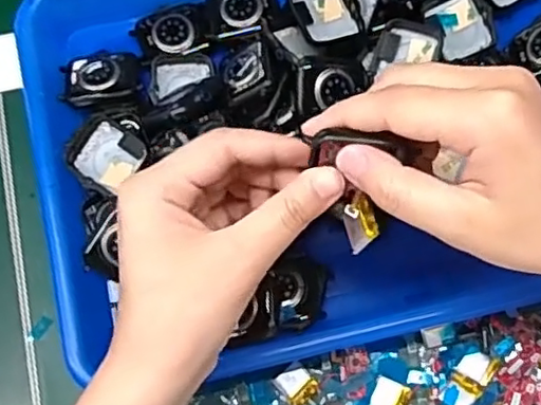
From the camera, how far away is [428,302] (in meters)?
0.355

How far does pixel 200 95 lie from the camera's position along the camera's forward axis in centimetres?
37.2

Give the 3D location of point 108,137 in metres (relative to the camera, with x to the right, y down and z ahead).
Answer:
(-0.087, -0.034, 0.389)

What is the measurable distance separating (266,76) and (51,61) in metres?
0.125

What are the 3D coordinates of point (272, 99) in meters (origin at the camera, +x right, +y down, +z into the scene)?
(0.002, -0.055, 0.380)

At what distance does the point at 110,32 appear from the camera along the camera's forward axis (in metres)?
0.427

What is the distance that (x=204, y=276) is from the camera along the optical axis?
260 mm

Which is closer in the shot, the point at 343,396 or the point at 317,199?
the point at 317,199

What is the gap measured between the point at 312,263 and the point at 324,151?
0.101 meters

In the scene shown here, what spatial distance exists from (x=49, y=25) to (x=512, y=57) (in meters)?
0.268

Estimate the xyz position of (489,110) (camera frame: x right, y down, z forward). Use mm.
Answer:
(79, -33, 235)

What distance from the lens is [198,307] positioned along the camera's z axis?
262mm

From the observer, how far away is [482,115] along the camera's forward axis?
23.6 cm

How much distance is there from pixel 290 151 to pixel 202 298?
74 mm

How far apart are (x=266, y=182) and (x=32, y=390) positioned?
19.6cm

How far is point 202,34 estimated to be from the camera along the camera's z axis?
1.358 ft

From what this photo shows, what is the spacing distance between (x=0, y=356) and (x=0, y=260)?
0.187ft

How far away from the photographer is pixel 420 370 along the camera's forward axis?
35.7 centimetres

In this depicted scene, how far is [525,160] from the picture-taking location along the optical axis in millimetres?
235
